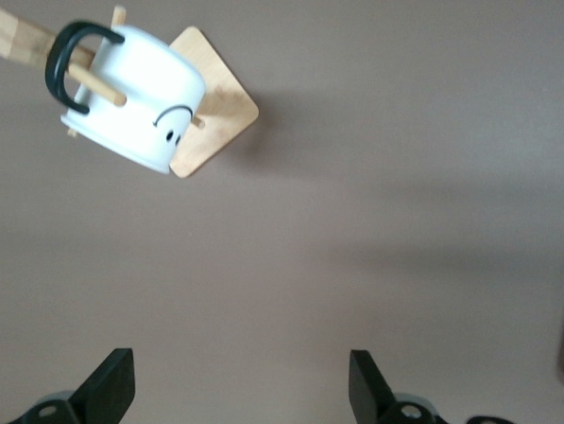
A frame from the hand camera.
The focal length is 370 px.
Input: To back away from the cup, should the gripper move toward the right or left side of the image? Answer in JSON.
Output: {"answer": "right"}
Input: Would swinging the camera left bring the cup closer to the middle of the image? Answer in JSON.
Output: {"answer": "yes"}
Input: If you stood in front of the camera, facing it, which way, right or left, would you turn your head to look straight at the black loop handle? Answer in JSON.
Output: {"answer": "right"}
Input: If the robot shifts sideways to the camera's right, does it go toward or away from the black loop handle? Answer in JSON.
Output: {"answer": "away from"}
